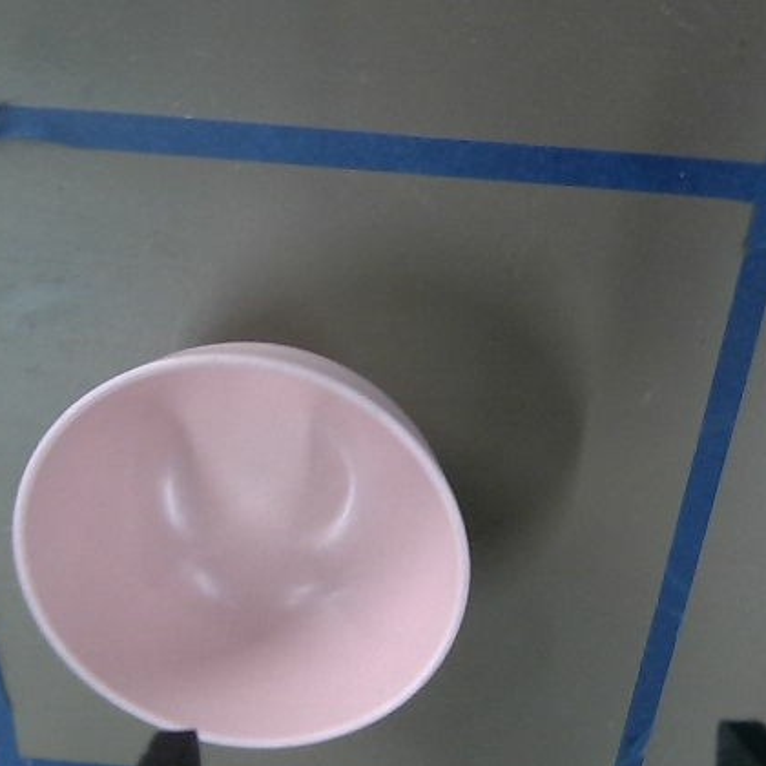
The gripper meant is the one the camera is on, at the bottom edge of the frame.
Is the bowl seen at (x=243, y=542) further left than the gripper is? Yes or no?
Yes

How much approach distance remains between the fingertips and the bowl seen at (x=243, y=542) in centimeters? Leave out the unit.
12.0

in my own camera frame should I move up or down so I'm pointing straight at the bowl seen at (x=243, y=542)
up

